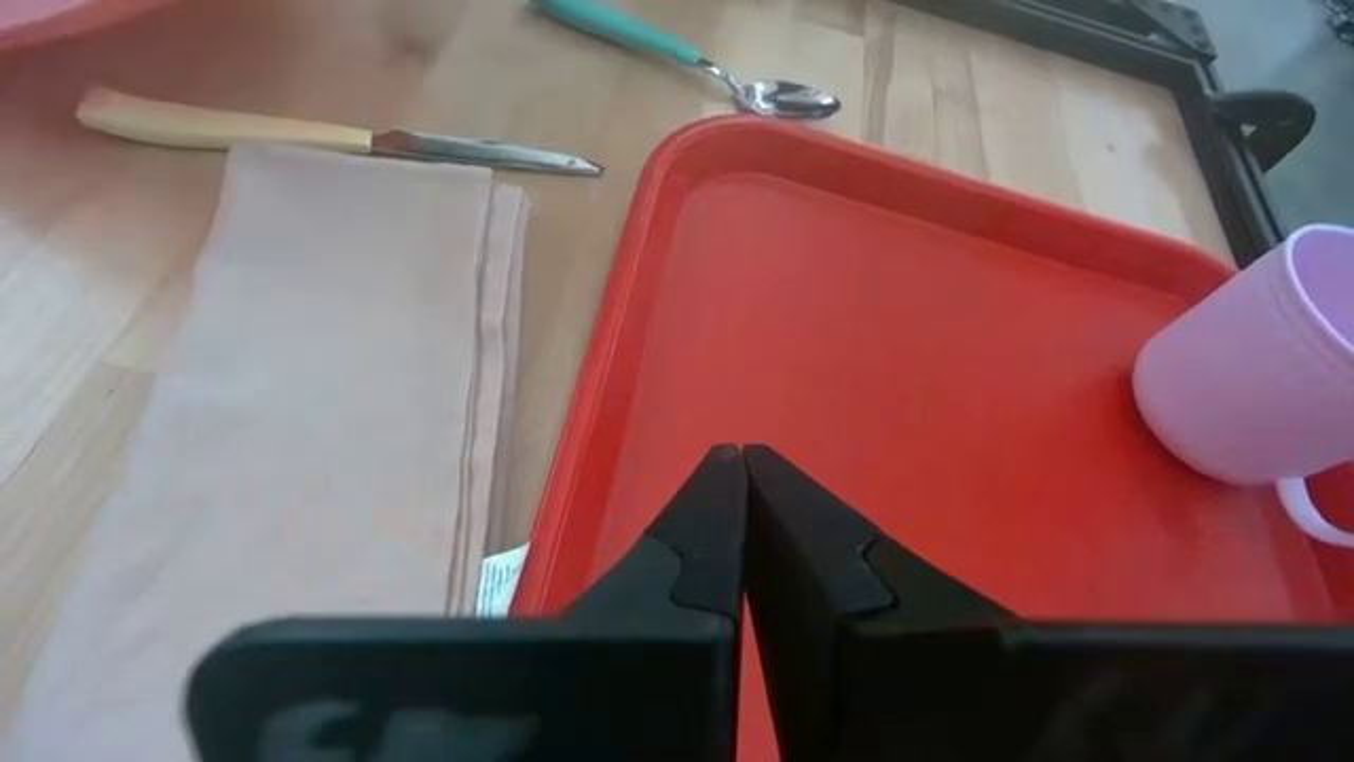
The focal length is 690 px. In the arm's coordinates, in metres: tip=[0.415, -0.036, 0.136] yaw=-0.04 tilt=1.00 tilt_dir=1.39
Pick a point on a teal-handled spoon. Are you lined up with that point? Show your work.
Teal-handled spoon: pixel (697, 62)
Where the gripper would land, going straight down: (614, 685)
Error right in the picture ≈ 0.026 m
Error up in the picture ≈ 0.328 m
Picture right, in the arm's axes = (cos(yaw), sin(yaw)) = (cos(-0.04), sin(-0.04)) = (0.999, -0.040)
Picture up, in the arm's axes = (-sin(yaw), cos(yaw)) = (0.040, 0.999)
Move = error right · picture right + error up · picture up = 0.026 · (0.999, -0.040) + 0.328 · (0.040, 0.999) = (0.039, 0.327) m
Target = tip + move = (0.415, -0.036) + (0.039, 0.327) = (0.454, 0.291) m
Length of the move = √(0.039² + 0.327²) = 0.329 m
Lined up (within 0.02 m)? 0.329 ≥ 0.02, so no
